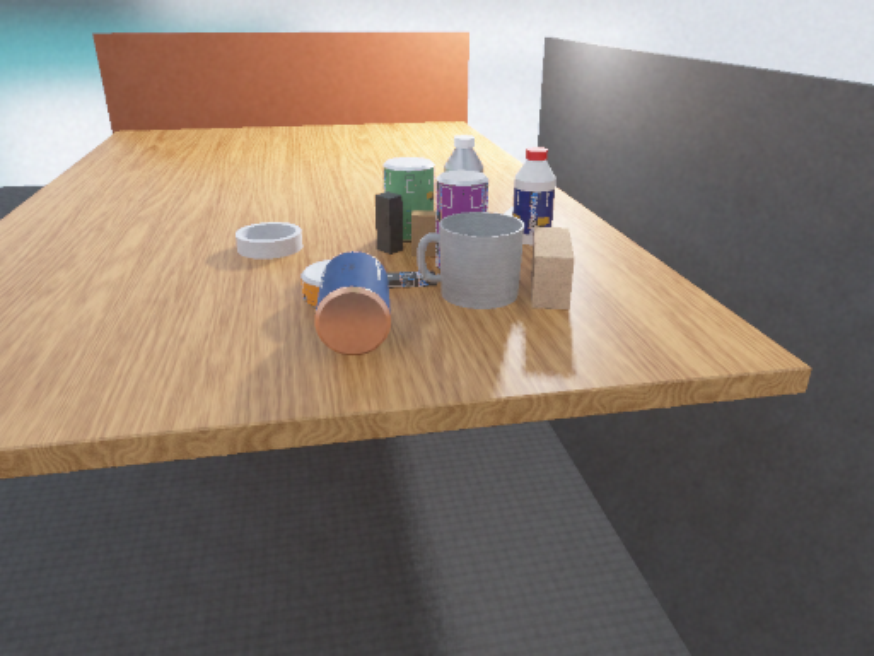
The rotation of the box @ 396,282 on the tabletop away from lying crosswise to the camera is 8°.
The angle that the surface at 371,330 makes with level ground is 90°.
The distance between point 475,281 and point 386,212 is 22.0 cm.
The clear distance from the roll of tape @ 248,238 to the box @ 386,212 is 10.7 cm.
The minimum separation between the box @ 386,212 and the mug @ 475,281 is 13.1 cm.
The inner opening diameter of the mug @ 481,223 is 9.4 cm.
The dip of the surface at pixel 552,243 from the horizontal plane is 0°.
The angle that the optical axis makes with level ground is 26°.
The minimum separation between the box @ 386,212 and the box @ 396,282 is 9.6 cm.
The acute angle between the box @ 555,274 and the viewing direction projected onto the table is 7°.
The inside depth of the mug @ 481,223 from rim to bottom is 8.2 cm.
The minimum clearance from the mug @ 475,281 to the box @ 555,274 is 1.4 cm.
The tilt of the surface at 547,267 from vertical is 1°.
